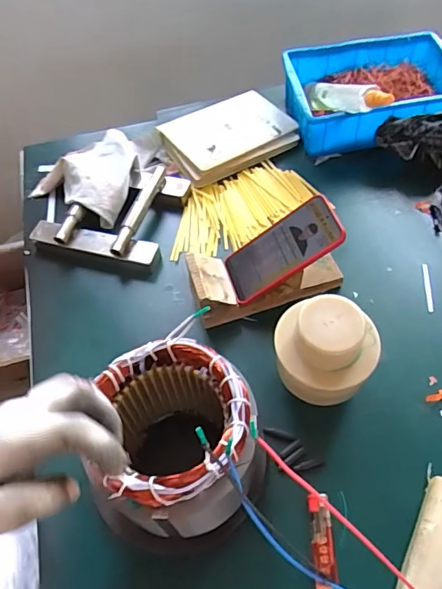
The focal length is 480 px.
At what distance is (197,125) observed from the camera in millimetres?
810

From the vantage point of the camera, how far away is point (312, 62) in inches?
33.71

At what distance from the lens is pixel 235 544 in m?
0.49

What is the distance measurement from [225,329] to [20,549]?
34.8cm

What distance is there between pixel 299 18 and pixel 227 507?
1.43 m

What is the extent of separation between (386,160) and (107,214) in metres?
0.46

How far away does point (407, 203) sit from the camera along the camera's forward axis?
2.447 feet

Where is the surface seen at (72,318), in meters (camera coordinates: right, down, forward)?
(-0.220, 0.036, 0.705)

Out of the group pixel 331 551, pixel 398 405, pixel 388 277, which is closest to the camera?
pixel 331 551

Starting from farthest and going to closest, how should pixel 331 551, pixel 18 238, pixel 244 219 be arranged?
pixel 18 238 > pixel 244 219 > pixel 331 551

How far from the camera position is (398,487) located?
19.94 inches

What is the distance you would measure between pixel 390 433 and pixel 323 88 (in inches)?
21.23

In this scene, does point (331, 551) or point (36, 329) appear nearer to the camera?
point (331, 551)

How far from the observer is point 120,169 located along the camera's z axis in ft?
2.46

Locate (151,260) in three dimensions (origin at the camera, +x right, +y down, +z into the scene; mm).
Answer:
(-101, -49, 689)

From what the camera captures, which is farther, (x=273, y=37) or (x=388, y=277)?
(x=273, y=37)

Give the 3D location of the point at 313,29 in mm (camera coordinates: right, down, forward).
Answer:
(288, -824, 1483)

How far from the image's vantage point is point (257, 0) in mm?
1342

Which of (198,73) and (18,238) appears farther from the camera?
(198,73)

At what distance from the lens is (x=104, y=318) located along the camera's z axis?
69.7 centimetres

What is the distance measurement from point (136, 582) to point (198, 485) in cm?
19.4

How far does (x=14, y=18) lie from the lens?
1.23 m

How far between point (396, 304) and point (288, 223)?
0.18 metres
